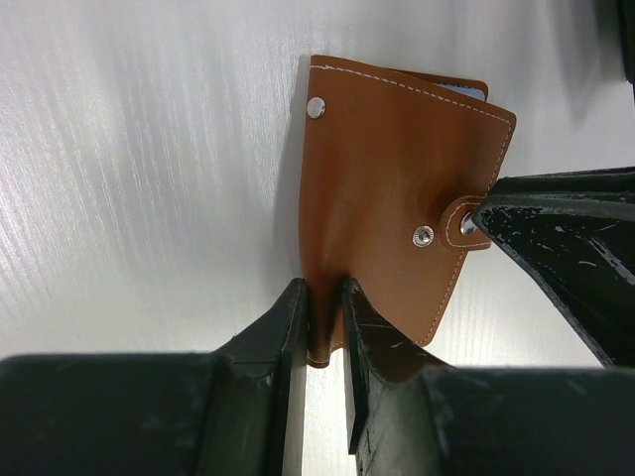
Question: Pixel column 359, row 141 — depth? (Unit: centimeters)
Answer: 12.7 centimeters

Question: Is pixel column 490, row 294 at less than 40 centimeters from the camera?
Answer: yes

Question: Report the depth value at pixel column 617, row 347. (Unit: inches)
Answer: 4.3 inches

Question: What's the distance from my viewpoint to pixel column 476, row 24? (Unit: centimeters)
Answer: 14.0 centimeters

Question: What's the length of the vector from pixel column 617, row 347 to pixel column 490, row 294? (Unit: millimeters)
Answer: 87 millimeters

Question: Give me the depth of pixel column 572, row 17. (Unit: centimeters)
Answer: 15.3 centimeters

